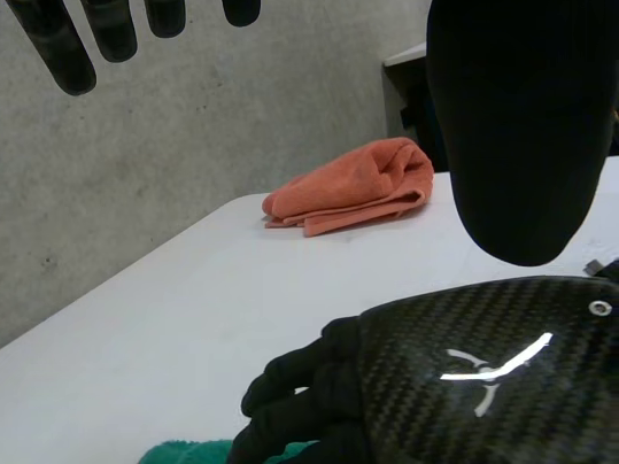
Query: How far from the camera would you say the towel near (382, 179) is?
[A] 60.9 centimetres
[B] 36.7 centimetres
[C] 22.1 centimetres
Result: A
